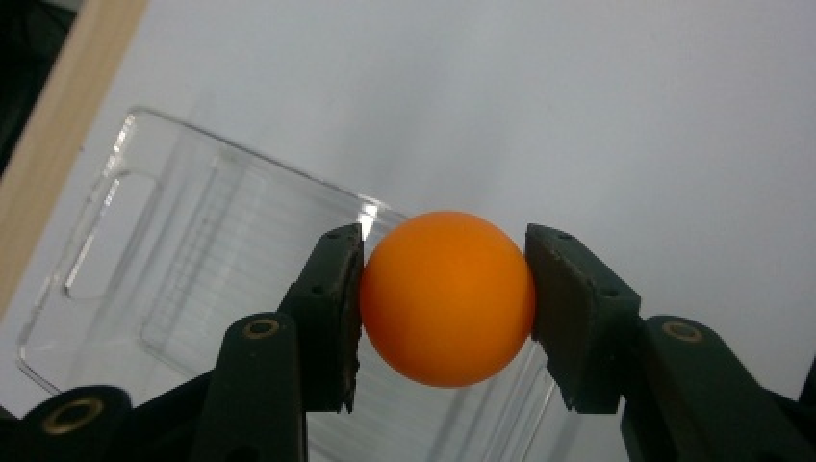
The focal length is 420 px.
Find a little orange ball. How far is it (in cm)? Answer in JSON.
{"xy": [445, 283], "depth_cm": 7.3}
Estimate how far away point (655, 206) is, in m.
0.235
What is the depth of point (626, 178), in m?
0.240
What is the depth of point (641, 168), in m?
0.239
